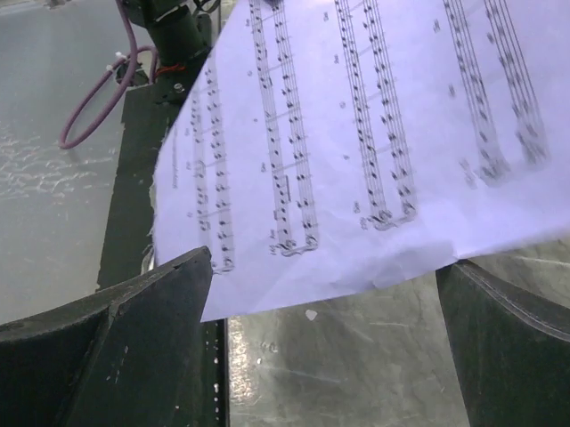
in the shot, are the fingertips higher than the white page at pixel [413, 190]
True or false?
False
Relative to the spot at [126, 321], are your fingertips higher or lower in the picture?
Higher
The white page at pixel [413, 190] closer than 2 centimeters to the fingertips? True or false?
False
